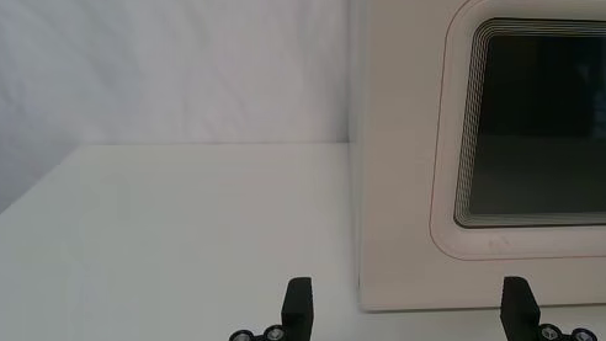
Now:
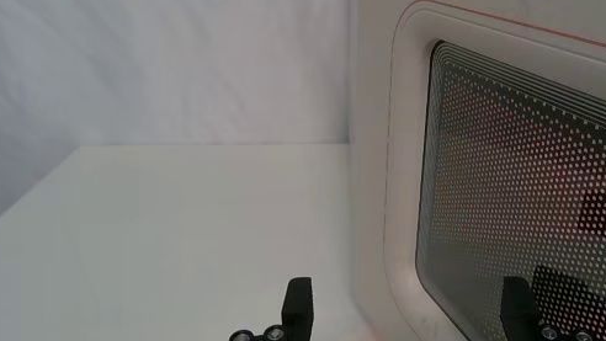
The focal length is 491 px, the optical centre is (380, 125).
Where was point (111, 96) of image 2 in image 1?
[110, 96]
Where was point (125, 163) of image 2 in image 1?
[124, 162]
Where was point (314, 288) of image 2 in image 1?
[313, 288]
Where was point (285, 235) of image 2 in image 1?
[285, 235]
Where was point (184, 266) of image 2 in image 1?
[184, 266]
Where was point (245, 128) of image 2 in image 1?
[245, 128]
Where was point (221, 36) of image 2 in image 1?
[220, 35]
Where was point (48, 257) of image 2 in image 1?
[48, 257]
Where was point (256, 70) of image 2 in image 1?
[256, 70]
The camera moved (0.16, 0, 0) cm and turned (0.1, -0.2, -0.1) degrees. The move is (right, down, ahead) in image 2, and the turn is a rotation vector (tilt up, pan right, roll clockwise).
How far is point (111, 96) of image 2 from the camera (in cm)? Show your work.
Same point in image 1: (110, 96)
Lens distortion: small
With the camera's turn undone = (110, 96) rotated by (-0.1, 0.2, 0.1) degrees = (112, 96)
Disparity in x = 112 - 111 = 1 px, too small to triangulate
Depth by eye ≈ 52.3 cm
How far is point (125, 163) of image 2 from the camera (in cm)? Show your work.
Same point in image 1: (124, 162)
Lens distortion: small
With the camera's turn undone = (124, 162) rotated by (-0.1, 0.2, 0.1) degrees = (126, 162)
Disparity in x = 126 - 125 = 1 px, too small to triangulate
Depth by eye ≈ 50.4 cm
